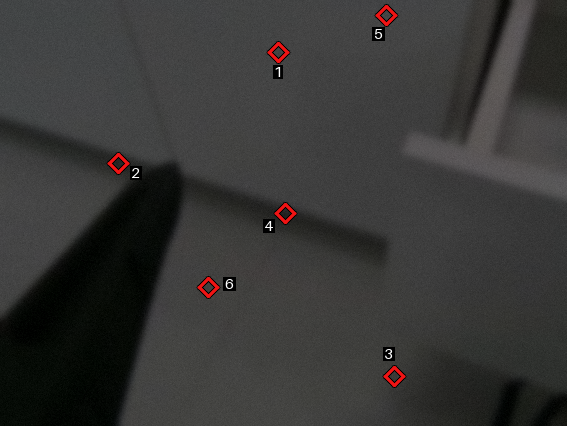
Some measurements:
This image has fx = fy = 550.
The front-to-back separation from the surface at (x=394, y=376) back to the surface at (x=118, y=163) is 28 centimetres.
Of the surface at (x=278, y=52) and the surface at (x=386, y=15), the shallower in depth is the surface at (x=386, y=15).
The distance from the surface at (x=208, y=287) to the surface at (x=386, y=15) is 52 centimetres.
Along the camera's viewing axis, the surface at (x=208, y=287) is 86 centimetres out.
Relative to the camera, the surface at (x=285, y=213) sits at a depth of 92 centimetres.
